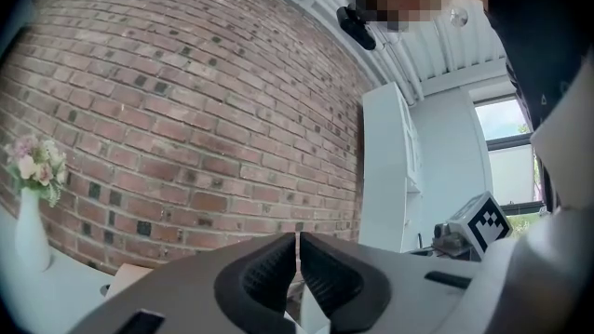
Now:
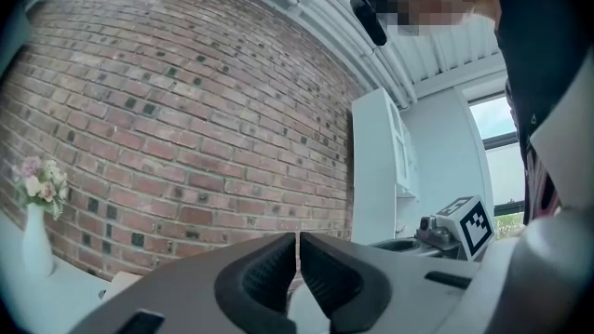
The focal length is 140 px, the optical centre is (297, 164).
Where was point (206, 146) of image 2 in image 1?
[221, 129]
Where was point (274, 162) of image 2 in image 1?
[289, 149]
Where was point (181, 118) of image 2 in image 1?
[195, 98]
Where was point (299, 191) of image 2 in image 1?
[312, 179]
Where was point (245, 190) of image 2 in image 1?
[261, 176]
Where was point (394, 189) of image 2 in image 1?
[404, 182]
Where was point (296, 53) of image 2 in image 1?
[310, 42]
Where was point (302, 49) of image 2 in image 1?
[315, 39]
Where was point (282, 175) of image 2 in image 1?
[297, 162]
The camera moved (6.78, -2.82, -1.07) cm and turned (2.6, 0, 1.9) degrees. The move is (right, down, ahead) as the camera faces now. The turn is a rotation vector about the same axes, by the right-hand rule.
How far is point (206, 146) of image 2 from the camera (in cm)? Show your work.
Match in image 1: (221, 129)
Lens distortion: too large to triangulate
Depth by eye ~ 45.5 cm
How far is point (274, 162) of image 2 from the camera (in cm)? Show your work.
Match in image 1: (289, 149)
Lens distortion: small
Corrected for the turn = (289, 149) rotated by (-2.6, 0, -1.9) degrees = (289, 156)
Disparity in x = 289 - 274 = 15 px
Pixels from centre = 289 - 297 = -8 px
Depth = (focal length * move right - pixels from centre * move ahead) / disparity = (140 * 6.78 - (-8) * (-1.07)) / 15 = (949.2 - 8.56) / 15 = 940.64 / 15 = 62.7 cm
